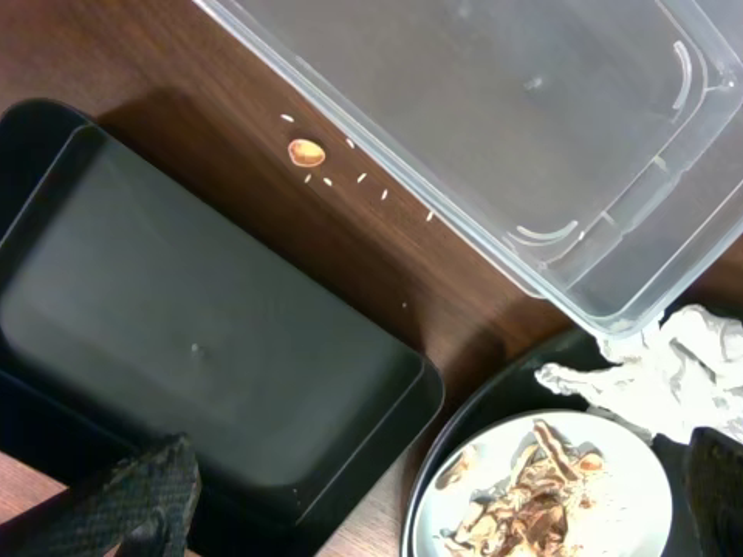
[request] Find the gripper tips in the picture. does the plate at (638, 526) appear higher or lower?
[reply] Lower.
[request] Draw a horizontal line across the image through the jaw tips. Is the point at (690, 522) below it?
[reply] Yep.
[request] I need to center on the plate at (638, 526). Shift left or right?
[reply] Right.
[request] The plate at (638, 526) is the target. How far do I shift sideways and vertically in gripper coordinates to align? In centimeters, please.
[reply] 14.5 centimeters to the right and 26.0 centimeters down.
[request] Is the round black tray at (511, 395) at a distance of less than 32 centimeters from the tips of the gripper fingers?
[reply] Yep.
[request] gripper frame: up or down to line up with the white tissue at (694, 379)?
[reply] Down.
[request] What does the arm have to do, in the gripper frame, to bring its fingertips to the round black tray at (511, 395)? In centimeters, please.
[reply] 4.5 centimeters to the right, 14.9 centimeters down and 20.3 centimeters forward.
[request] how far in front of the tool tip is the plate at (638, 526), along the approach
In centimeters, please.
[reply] 18.5 centimeters.
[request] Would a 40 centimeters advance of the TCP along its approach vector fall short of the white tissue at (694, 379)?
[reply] Nope.
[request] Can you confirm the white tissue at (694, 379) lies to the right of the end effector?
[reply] Yep.
